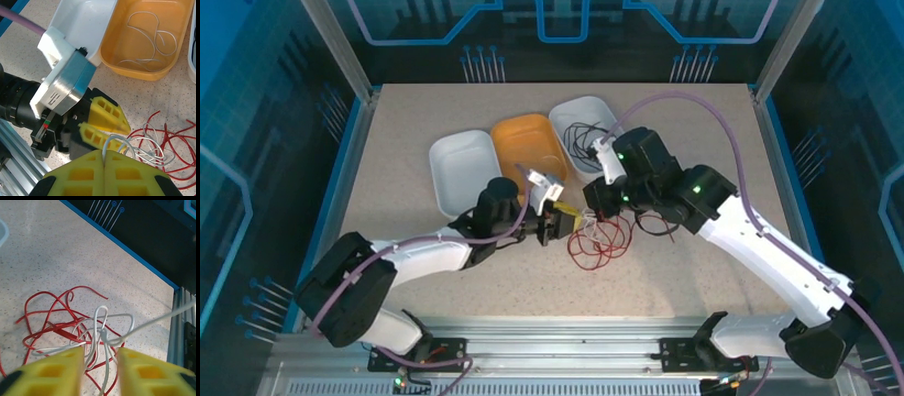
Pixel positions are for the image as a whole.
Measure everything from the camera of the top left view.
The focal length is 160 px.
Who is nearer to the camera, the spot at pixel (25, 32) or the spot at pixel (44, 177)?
the spot at pixel (44, 177)
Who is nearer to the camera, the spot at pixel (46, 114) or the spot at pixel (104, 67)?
the spot at pixel (46, 114)
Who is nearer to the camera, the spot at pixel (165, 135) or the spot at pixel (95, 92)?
the spot at pixel (95, 92)
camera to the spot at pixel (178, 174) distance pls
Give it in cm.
29.3cm
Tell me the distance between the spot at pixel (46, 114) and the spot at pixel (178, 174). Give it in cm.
27.4cm
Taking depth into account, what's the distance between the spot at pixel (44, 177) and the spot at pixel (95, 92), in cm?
14.3cm
